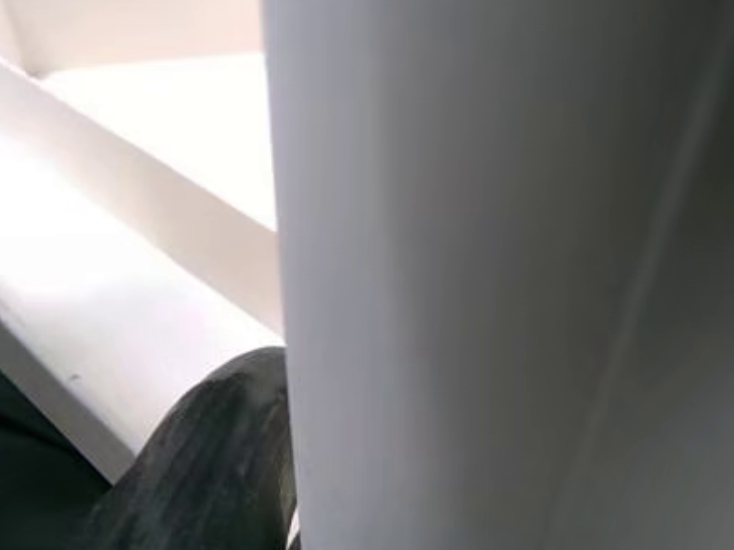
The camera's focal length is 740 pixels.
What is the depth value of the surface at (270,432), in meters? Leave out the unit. 0.069
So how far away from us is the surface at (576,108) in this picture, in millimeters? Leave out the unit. 41
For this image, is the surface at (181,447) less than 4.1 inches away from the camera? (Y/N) Y
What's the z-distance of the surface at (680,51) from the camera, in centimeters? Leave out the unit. 3.9
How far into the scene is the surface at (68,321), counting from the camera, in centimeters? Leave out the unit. 16.6
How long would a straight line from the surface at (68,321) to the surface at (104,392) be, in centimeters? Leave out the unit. 2.6
